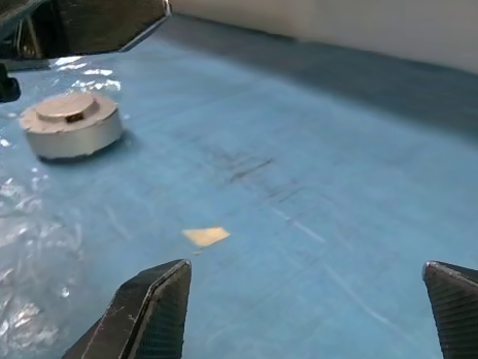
the motor housing width across	4 inches
the small tan scrap/the motor housing farther from lens	the motor housing
the motor housing–the small tan scrap distance	8 inches
